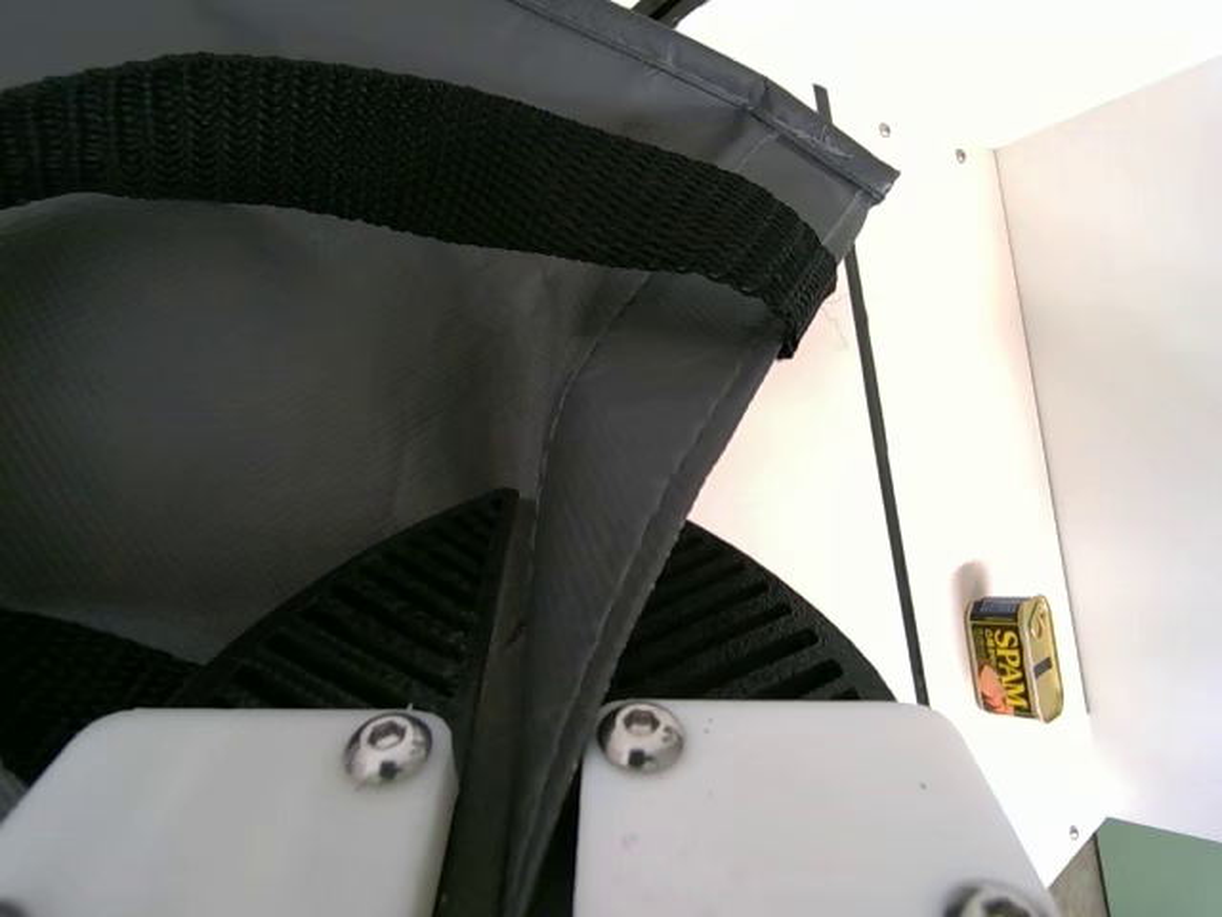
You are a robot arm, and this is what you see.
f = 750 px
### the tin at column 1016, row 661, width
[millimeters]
69 millimeters

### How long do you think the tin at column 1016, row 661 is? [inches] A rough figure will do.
4 inches

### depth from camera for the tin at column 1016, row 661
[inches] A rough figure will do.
23 inches

